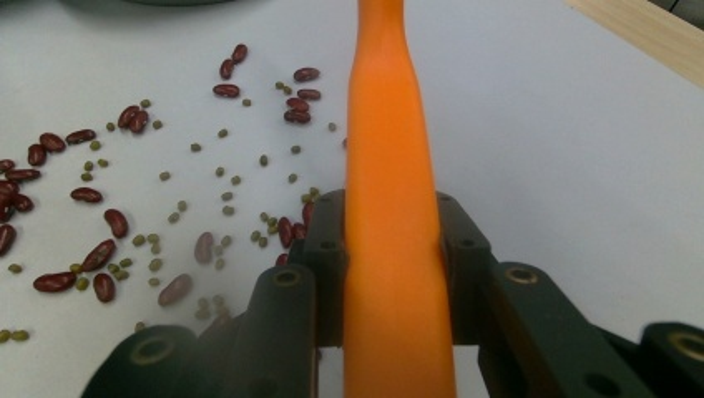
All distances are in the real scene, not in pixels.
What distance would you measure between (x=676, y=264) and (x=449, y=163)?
0.118 meters

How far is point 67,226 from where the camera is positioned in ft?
0.573

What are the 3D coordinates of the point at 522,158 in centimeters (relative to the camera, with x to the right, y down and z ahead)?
(9.6, -2.3, 20.1)

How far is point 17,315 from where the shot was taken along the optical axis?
0.154 metres

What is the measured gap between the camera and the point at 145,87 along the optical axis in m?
0.222

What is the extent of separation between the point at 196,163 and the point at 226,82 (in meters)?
0.063

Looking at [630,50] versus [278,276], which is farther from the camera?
[630,50]

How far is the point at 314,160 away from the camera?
7.76 inches

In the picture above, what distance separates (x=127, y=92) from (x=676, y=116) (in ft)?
1.106

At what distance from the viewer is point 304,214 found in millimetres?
179

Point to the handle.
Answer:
(391, 166)

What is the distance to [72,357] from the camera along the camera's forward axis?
146 mm

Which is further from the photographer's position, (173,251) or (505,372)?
(173,251)

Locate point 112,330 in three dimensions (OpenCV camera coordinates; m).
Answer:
(-0.101, 0.056, 0.152)

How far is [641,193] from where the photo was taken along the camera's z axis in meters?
0.192

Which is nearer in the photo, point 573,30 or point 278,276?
point 278,276

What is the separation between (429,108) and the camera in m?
0.217

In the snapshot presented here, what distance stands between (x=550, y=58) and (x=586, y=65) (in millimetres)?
24
